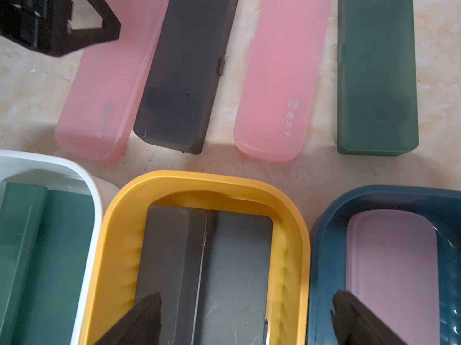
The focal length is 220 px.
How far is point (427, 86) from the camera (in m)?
0.244
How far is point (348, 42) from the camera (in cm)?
23.1
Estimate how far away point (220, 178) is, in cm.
17.4
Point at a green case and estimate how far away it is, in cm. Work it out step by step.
Pixel: (378, 99)
Opposite edges: (338, 77), (415, 77)
Span in the image = 415 − 338 = 77 px
True span ≈ 7.7 cm
Distance from the camera = focal length × true span ÷ span in the image = 220 × 7.7 ÷ 77 = 22.0 cm
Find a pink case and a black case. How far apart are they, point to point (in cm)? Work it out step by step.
Pink case: pixel (275, 105), depth ≈ 23.3 cm
Black case: pixel (173, 117), depth ≈ 22.8 cm
Gap in the image plane ≈ 11.0 cm
Depth gap = 23.3 − 22.8 = 0.5 cm
Straight-line distance = √(gap in the image plane² + depth gap²) = √(11.0² + 0.5²) = 11.0 cm
